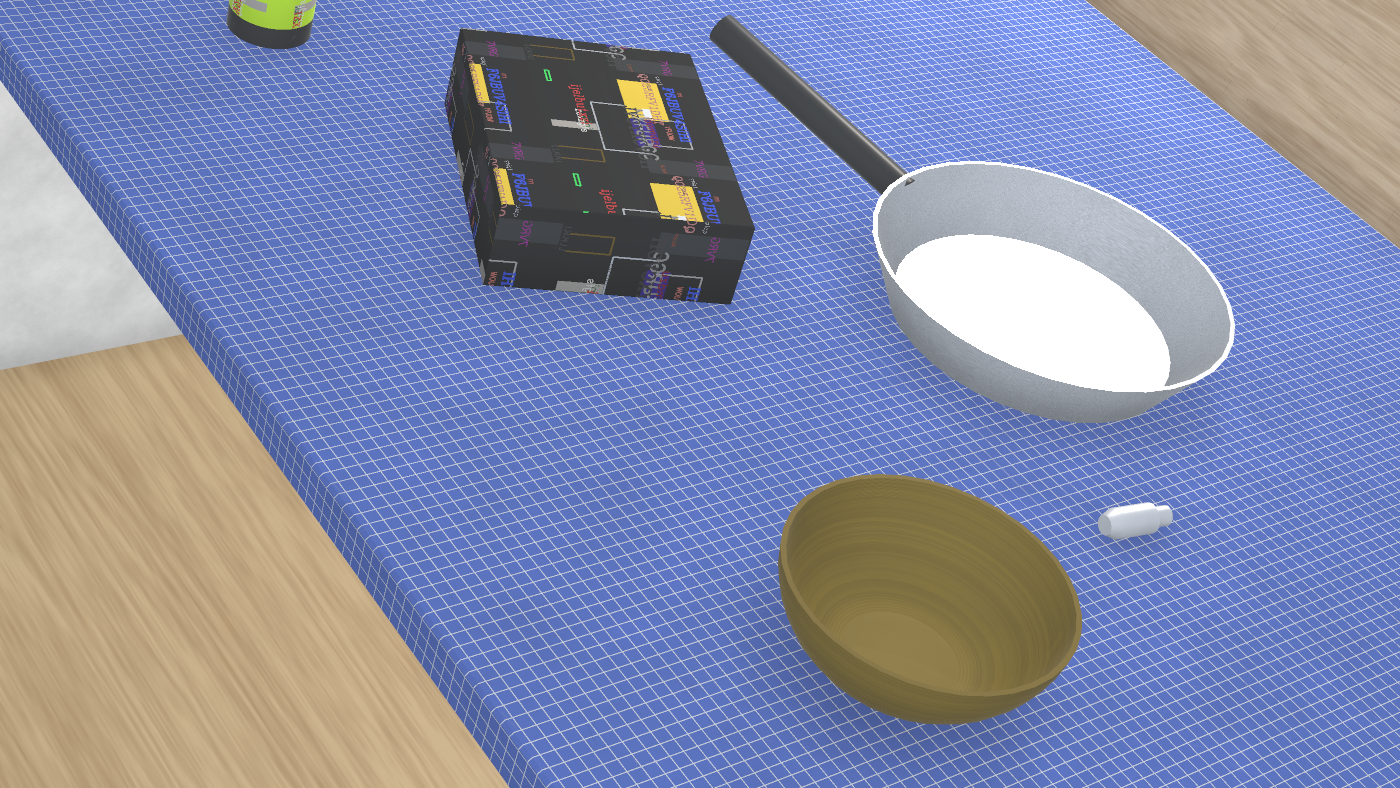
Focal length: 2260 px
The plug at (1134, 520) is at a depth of one hundred twenty-nine centimetres.
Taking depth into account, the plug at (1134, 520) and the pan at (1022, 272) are twenty-six centimetres apart.
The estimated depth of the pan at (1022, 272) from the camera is one hundred forty-nine centimetres.
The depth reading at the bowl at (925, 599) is one hundred twenty centimetres.
